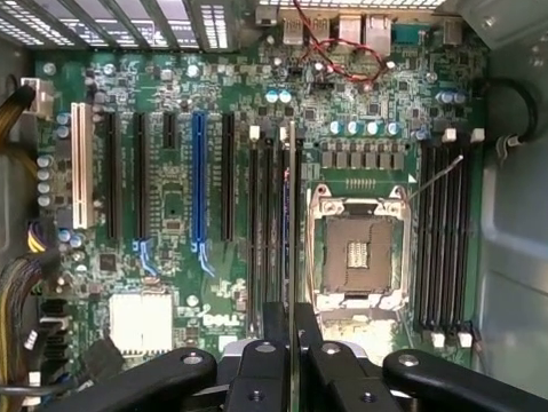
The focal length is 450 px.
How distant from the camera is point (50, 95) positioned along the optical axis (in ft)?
0.999

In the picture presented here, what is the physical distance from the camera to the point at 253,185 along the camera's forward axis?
321mm

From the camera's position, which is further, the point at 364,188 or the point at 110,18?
the point at 364,188

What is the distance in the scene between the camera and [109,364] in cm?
28.0

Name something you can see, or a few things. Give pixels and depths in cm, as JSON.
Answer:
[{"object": "processor socket", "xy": [352, 253], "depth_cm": 33.3}, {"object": "ram", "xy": [291, 224], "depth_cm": 32.5}, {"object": "motherboard", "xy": [172, 282], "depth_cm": 32.7}, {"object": "computer case", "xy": [543, 248], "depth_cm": 27.3}]

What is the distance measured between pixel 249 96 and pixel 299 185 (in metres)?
0.072

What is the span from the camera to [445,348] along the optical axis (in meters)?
0.344

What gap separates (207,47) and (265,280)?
0.168 m

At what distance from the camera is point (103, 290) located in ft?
1.062

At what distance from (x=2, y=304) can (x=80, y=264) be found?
86 millimetres

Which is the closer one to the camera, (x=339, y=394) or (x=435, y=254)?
(x=339, y=394)

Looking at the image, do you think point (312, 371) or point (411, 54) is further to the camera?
point (411, 54)

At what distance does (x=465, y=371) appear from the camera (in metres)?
0.105

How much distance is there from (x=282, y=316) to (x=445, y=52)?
0.861ft

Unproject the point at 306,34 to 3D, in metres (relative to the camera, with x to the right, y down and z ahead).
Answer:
(0.022, -0.117, 0.309)

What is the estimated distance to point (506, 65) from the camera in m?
0.308

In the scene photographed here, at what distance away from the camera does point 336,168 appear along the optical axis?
328mm

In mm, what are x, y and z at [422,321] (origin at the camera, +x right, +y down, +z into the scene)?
(111, 86, 340)
